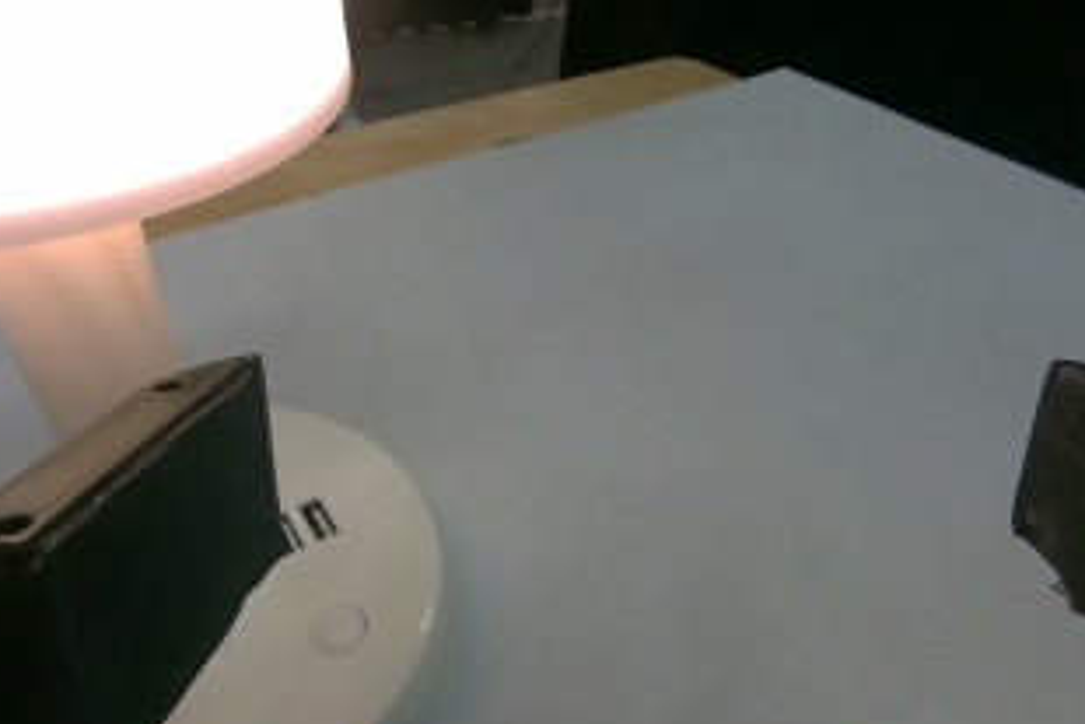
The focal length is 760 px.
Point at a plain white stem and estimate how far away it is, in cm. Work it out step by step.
Location: (71, 295)
Edge pixels: (12, 348), (153, 278)
Span in the image = √((153 - 12)² + (348 - 278)²) = 157 px
Physical span ≈ 2.3 cm
Depth = focal length × physical span / span in the image = 760 × 2.3 / 157 = 11.1 cm
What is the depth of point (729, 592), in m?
0.220
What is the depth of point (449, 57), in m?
2.060
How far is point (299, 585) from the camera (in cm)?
17.3
